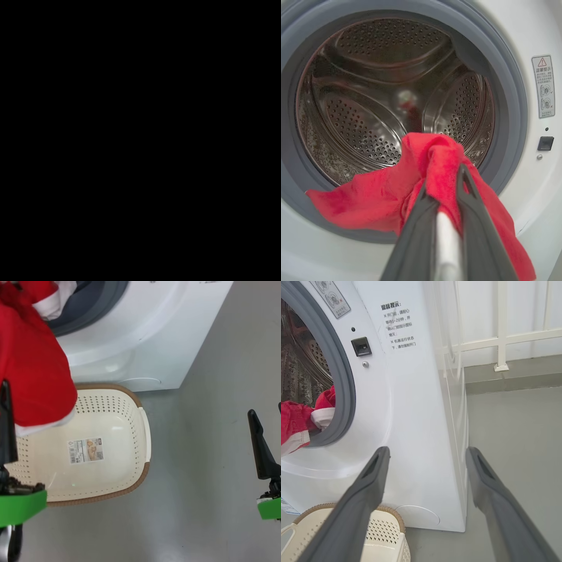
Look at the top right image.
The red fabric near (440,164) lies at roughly 9 cm from the camera.
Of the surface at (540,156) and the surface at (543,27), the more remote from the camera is the surface at (540,156).
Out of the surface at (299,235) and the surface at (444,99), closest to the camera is the surface at (299,235).
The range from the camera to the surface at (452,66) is 56 cm.
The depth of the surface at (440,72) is 56 cm.
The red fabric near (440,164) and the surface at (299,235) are 29 cm apart.
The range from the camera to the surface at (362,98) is 59 cm.
